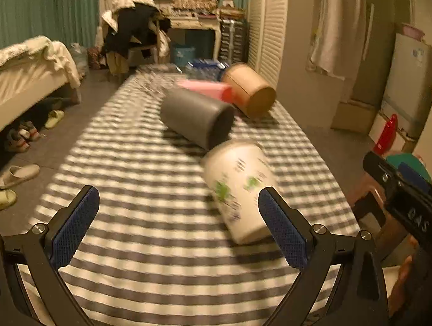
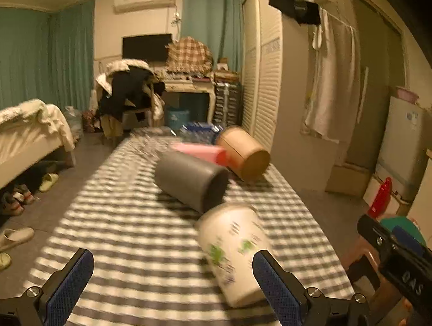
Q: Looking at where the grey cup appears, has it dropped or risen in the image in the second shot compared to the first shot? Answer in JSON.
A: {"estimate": "dropped"}
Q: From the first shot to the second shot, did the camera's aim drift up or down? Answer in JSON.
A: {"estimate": "up"}
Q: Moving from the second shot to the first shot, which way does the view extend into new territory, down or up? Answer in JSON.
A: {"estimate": "down"}
